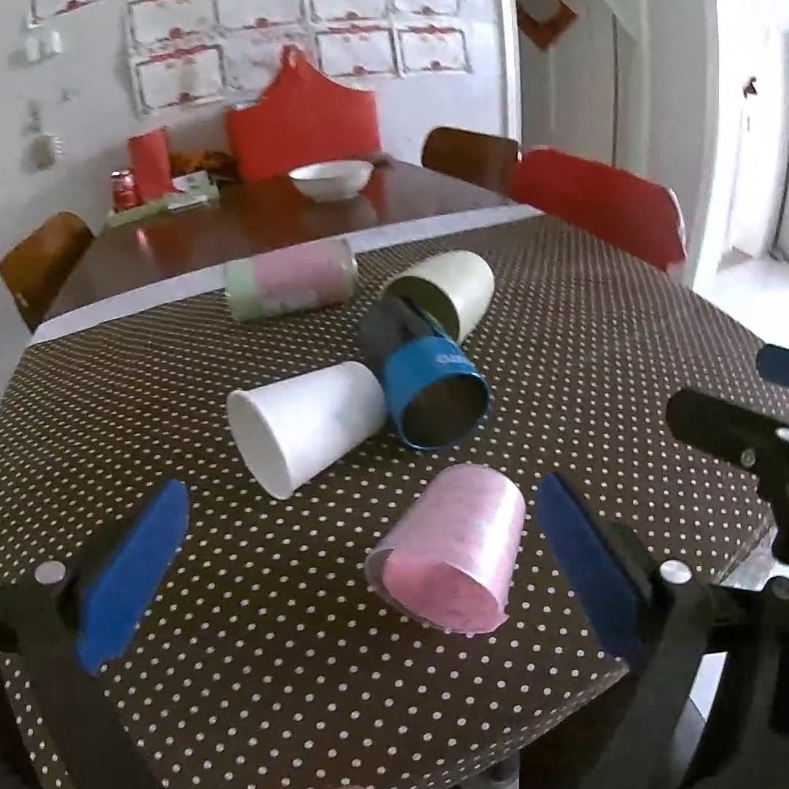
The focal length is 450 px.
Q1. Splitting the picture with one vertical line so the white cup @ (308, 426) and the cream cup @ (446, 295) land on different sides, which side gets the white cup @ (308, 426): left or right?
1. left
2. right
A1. 1.

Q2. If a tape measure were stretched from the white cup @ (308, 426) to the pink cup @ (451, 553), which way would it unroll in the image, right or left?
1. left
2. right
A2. 2.

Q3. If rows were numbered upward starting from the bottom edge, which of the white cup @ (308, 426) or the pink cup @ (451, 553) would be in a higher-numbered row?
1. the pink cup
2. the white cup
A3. 2.

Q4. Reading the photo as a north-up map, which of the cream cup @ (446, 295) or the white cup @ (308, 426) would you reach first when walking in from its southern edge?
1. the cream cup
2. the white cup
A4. 2.

